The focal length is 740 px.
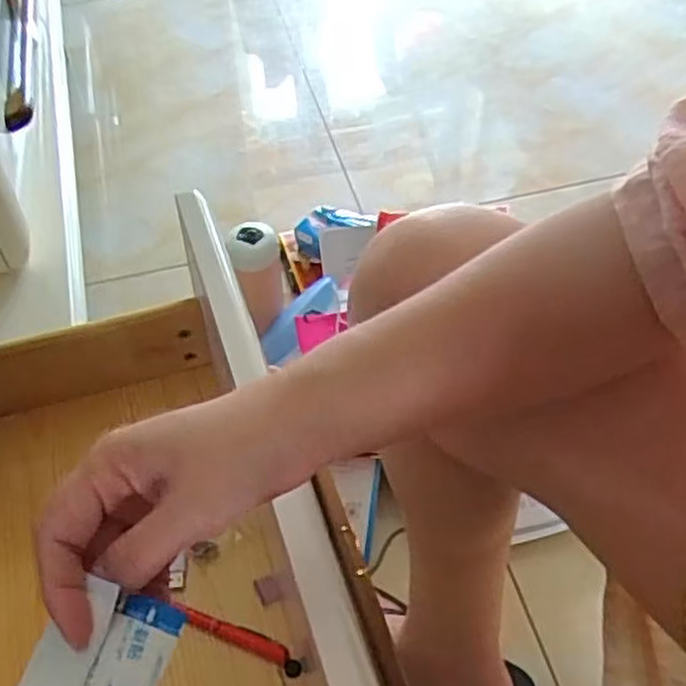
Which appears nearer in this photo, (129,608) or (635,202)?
(129,608)

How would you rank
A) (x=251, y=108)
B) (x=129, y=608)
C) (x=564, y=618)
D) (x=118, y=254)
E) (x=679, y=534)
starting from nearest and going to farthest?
(x=129, y=608) → (x=679, y=534) → (x=564, y=618) → (x=118, y=254) → (x=251, y=108)

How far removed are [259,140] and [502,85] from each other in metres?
0.42

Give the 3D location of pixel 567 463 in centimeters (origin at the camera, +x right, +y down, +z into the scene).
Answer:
(11.5, 6.3, 39.1)

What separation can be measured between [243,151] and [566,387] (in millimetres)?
852

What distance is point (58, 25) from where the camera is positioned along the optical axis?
1155 millimetres

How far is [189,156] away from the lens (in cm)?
109.5

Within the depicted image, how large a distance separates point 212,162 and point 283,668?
2.578 ft

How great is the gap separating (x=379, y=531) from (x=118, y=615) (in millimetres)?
511

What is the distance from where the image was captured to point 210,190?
1.10 meters

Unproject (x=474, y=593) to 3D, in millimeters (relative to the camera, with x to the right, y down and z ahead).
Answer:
(99, 191, 561)

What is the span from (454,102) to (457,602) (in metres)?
0.93

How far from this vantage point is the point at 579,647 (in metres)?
0.75

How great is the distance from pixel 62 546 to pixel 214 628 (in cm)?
27.1

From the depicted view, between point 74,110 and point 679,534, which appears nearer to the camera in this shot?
point 679,534

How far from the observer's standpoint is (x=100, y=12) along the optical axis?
1.22 m

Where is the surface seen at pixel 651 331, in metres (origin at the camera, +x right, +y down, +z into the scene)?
(0.143, -0.004, 0.359)

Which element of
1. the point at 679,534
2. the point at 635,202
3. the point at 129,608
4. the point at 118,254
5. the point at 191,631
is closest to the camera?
the point at 129,608

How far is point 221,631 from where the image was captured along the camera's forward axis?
523 mm

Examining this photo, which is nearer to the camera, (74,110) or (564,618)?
(564,618)

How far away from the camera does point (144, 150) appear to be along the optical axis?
1096mm

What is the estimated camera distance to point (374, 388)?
322 millimetres

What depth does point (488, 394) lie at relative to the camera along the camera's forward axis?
1.140 feet
